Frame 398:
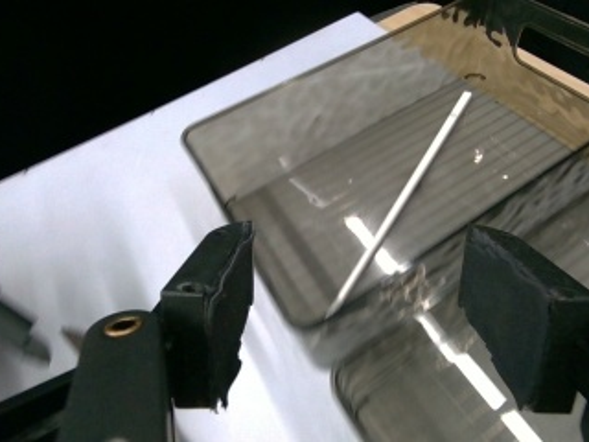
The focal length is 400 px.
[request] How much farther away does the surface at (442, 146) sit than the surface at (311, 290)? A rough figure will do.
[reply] 5 centimeters.
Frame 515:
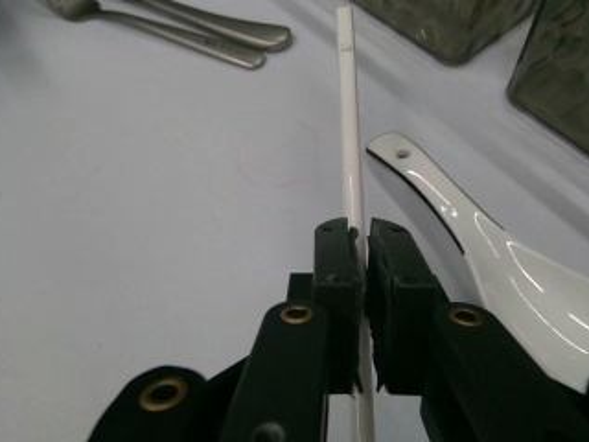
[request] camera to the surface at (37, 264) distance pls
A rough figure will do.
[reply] 18 centimeters.
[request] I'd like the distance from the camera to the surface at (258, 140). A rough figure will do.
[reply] 20 centimeters.
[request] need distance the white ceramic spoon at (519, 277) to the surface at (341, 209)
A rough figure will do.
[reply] 7 centimeters.
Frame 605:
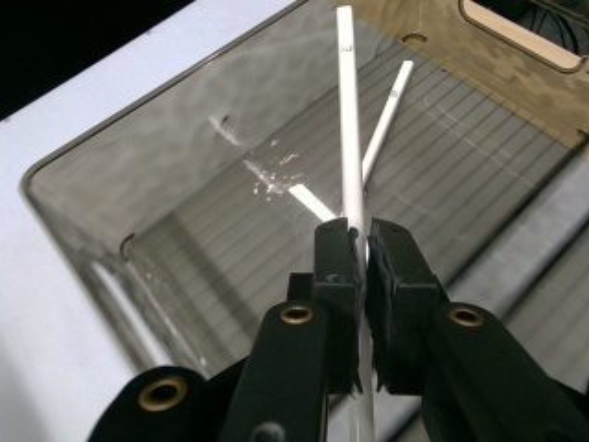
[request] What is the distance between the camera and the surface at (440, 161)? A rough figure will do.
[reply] 24 centimeters.
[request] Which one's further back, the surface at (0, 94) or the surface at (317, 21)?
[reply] The surface at (0, 94).
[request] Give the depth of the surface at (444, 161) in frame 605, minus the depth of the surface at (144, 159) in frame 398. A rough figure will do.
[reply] -13 centimeters.
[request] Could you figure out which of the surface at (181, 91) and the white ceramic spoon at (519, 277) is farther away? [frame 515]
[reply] The surface at (181, 91).
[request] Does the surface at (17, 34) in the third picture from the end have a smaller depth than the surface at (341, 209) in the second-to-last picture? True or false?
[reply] False.
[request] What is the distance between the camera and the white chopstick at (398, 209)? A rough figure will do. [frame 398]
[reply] 28 centimeters.
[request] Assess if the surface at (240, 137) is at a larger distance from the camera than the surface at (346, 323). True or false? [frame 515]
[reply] True.
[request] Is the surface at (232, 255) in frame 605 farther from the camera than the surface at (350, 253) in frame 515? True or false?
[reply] True.
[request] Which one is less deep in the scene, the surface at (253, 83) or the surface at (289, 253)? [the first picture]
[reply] The surface at (289, 253).
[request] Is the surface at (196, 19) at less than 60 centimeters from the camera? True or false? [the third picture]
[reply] True.
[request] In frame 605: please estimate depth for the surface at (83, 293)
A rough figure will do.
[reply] 23 centimeters.
